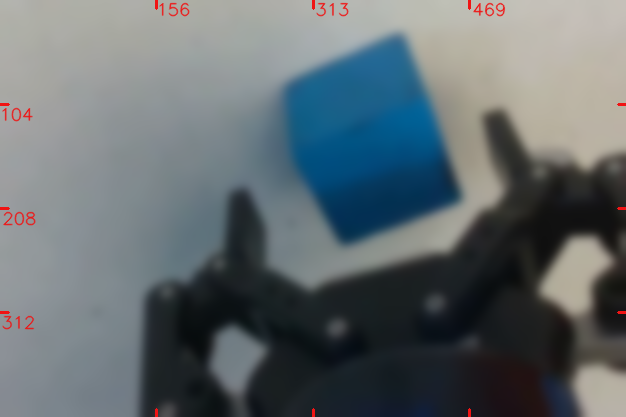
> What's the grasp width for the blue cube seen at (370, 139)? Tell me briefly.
About 5 centimeters, judging by the image.
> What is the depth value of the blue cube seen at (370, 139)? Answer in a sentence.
That's 23 centimeters.
